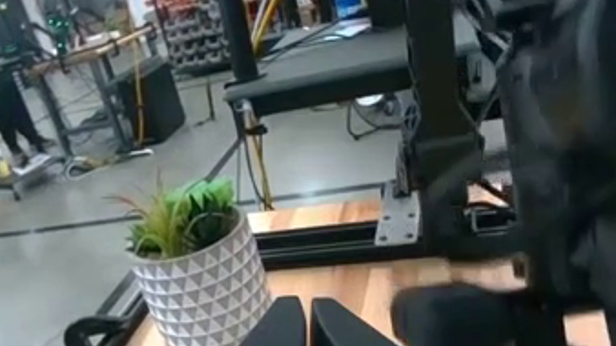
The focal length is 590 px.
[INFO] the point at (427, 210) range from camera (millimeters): 698
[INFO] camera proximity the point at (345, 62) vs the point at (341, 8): point at (345, 62)
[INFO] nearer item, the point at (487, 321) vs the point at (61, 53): point at (487, 321)
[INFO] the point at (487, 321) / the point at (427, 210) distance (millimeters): 430
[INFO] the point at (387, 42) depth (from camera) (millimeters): 1103
